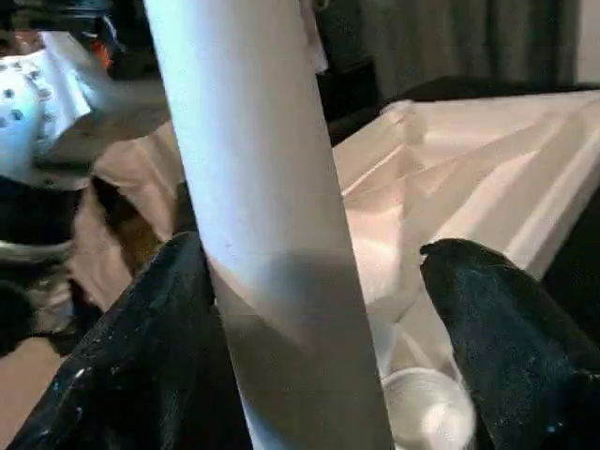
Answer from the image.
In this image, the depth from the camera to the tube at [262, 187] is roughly 0.080 meters.
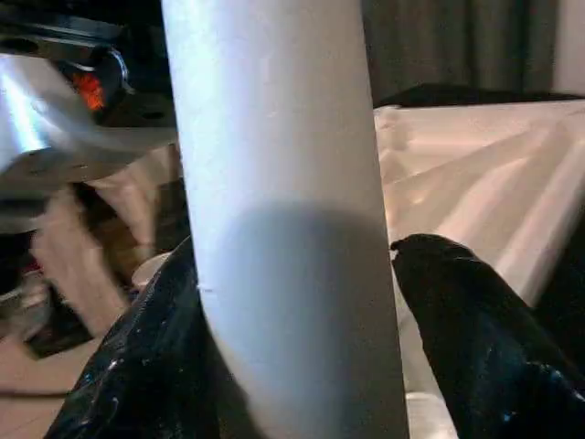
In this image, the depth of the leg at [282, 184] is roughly 0.068 meters.
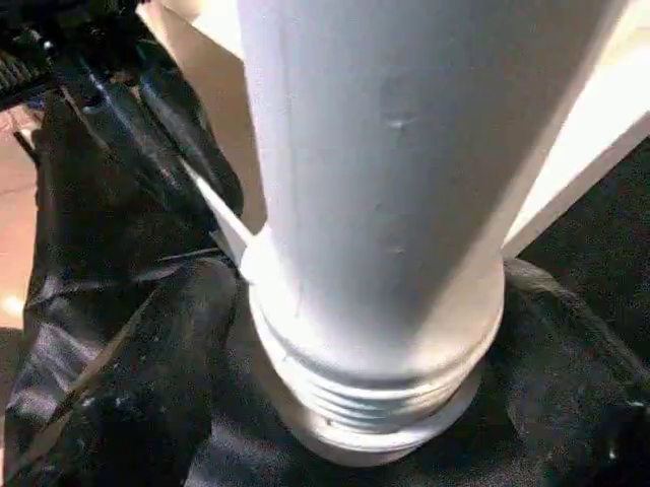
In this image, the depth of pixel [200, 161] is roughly 0.132 meters.
